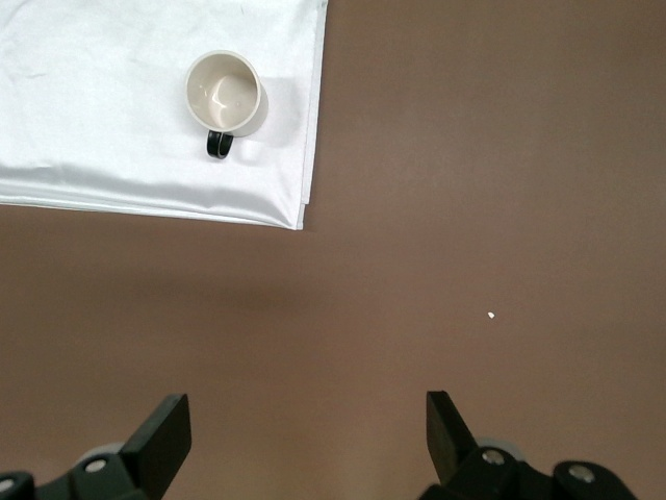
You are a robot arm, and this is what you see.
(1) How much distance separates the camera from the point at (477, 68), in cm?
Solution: ~56 centimetres
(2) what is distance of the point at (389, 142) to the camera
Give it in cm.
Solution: ~58 centimetres
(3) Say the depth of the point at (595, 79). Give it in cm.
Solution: ~56 centimetres
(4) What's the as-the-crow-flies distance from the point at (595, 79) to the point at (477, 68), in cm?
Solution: ~17 centimetres
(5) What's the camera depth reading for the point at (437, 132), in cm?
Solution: ~58 centimetres
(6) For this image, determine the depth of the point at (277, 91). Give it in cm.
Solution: ~57 centimetres
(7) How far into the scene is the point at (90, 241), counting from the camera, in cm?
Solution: ~60 centimetres
